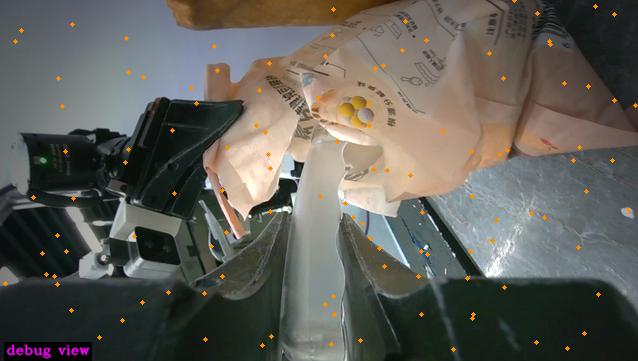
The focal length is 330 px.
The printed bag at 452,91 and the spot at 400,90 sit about 3 cm from each other.
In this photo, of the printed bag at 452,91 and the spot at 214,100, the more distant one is the spot at 214,100.
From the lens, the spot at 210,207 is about 91 cm away.
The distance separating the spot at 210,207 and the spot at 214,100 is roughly 67 cm.
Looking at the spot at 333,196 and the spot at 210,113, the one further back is the spot at 210,113.
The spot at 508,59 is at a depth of 18 cm.
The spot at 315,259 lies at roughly 12 cm from the camera.
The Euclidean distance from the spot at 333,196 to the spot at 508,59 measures 13 cm.
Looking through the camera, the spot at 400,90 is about 18 cm away.
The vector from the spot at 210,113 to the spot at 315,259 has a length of 21 cm.
